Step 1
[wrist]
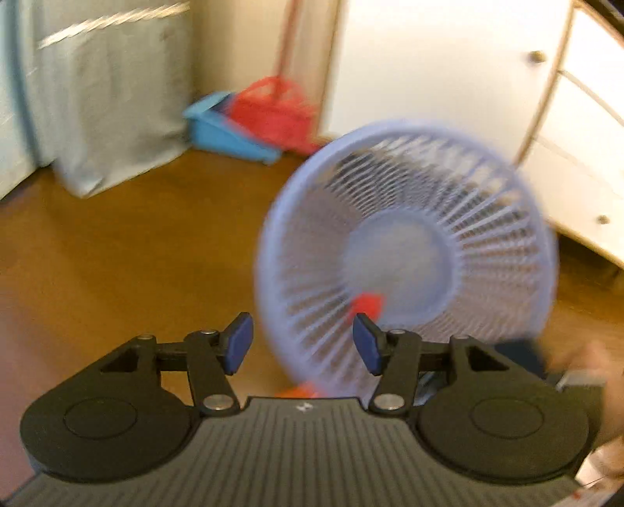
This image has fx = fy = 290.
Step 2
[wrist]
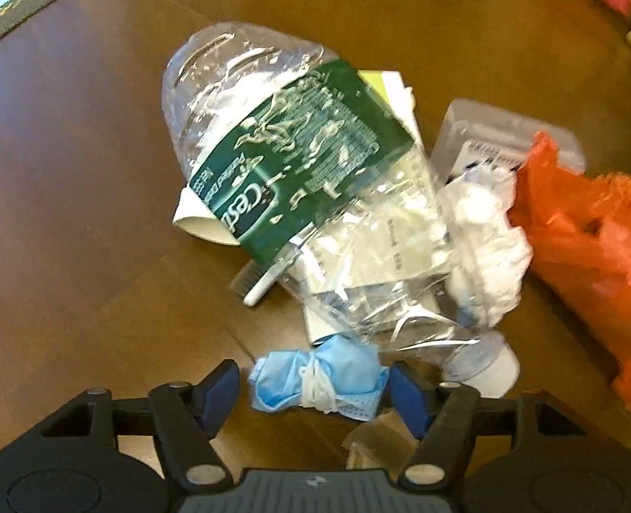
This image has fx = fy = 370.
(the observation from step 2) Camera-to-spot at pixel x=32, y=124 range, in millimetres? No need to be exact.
282
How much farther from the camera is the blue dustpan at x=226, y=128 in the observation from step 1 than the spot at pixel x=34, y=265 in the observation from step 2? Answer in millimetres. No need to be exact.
385
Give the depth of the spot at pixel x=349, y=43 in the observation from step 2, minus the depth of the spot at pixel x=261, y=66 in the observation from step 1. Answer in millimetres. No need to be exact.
-299
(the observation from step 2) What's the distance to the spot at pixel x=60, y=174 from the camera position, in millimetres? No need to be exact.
258
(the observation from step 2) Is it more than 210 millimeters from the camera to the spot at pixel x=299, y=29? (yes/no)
Yes
